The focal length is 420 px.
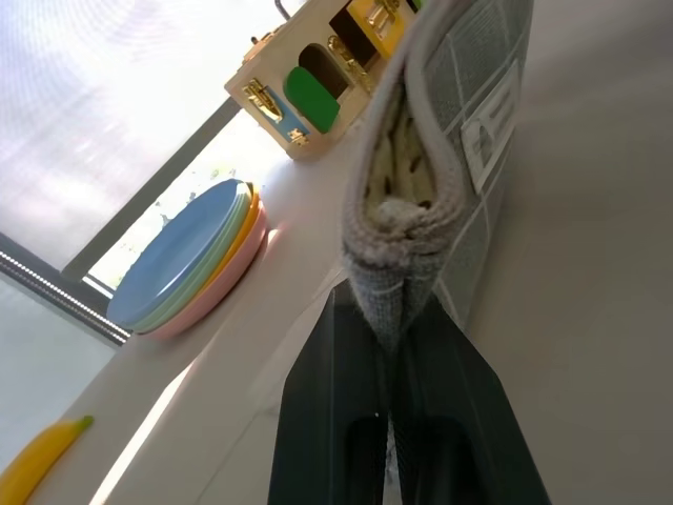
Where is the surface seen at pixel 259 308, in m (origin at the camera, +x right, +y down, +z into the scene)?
(-0.059, 0.040, 0.321)

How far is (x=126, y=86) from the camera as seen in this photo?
28.51 inches

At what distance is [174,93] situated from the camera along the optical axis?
0.753 m

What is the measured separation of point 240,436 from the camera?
0.226 metres

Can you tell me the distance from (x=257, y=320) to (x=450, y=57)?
24.2 cm

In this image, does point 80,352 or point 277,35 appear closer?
point 277,35

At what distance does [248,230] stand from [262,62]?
0.191m

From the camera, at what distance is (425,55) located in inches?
3.58

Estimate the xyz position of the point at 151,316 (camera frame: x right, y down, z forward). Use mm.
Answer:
(-163, 53, 369)

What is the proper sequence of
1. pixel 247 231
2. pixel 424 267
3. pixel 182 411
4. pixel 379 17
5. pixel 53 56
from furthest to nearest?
pixel 53 56
pixel 379 17
pixel 247 231
pixel 182 411
pixel 424 267

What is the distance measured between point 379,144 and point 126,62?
0.811 meters

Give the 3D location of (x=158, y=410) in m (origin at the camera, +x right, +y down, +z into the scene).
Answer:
(-0.140, 0.121, 0.326)

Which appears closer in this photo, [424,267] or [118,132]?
[424,267]

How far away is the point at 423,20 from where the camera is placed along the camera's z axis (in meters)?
0.096

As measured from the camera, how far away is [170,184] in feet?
2.471

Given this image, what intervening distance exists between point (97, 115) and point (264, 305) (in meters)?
0.604

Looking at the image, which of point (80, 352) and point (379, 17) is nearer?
point (379, 17)

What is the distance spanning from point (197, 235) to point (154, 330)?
5.14 inches

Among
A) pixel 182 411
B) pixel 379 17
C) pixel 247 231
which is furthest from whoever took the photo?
pixel 379 17

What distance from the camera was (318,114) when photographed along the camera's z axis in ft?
1.522

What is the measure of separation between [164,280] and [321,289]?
24.2 cm

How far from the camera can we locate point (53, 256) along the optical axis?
70.5cm

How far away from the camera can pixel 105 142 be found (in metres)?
0.723
